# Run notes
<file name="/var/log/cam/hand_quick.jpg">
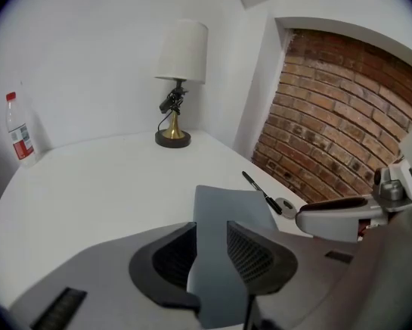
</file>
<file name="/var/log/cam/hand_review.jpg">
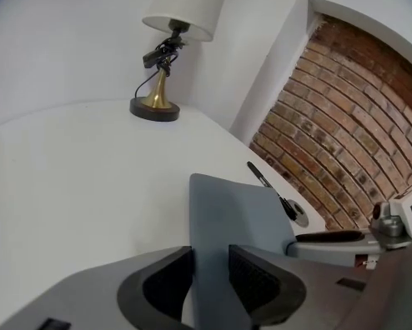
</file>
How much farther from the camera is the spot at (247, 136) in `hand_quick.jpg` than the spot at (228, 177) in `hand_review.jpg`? 0.386 metres
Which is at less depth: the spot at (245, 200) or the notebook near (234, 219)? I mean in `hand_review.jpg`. the notebook near (234, 219)
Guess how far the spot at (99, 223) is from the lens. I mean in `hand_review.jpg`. approximately 0.088 metres
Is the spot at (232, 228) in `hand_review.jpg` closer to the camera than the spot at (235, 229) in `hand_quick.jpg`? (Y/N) N
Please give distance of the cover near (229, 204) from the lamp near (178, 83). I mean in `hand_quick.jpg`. approximately 0.368 metres
